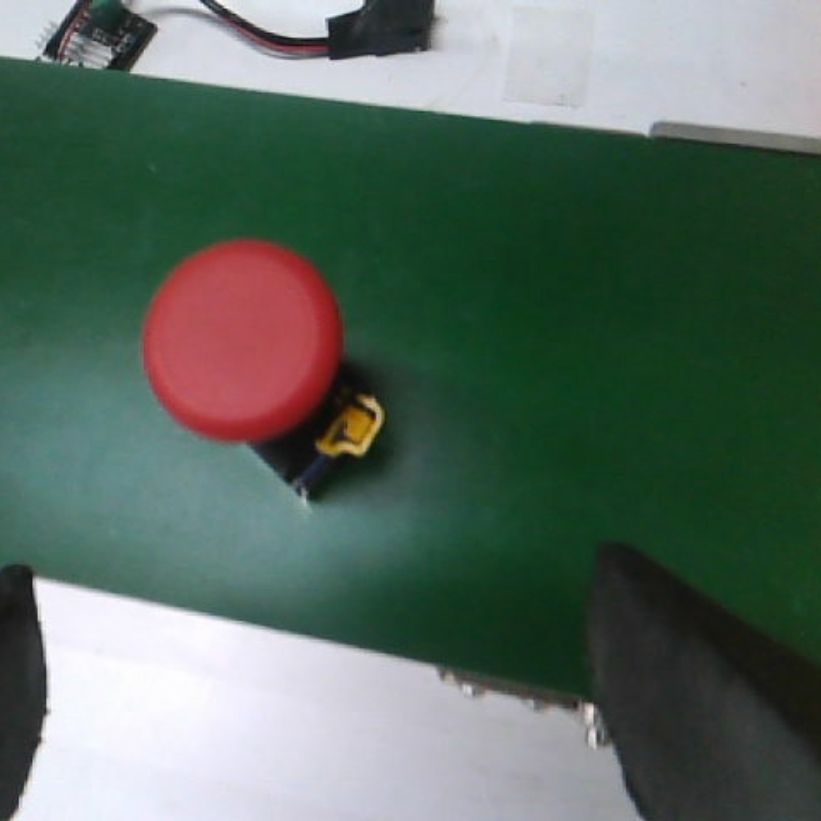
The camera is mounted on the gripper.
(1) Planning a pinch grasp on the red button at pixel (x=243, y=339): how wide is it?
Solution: Roughly 3.8 centimeters.
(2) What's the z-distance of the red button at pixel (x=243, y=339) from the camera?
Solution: Roughly 15.7 centimeters.
